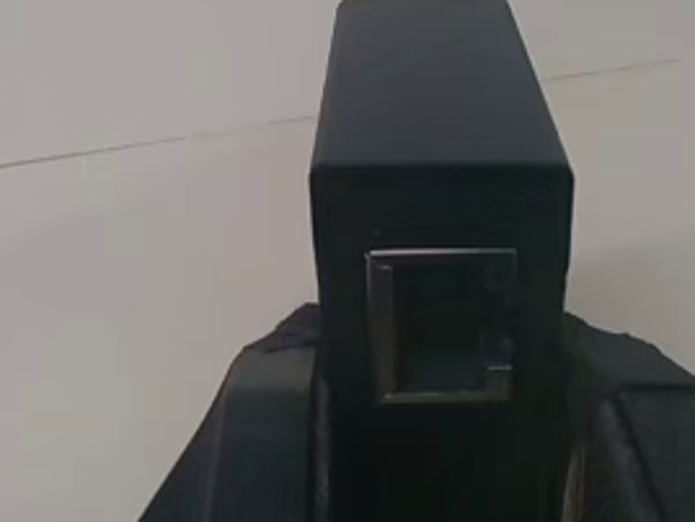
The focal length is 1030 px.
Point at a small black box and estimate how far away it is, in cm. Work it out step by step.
Position in the image: (432, 293)
Endpoints: (324, 346), (559, 346)
Size in pixels = 559 − 324 = 235 px
Physical size ≈ 1.9 cm
Depth = focal length × physical size / size in pixels = 1030 × 1.9 / 235 = 8.3 cm
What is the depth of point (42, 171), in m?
0.204
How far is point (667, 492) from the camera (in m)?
0.066
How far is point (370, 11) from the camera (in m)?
0.111
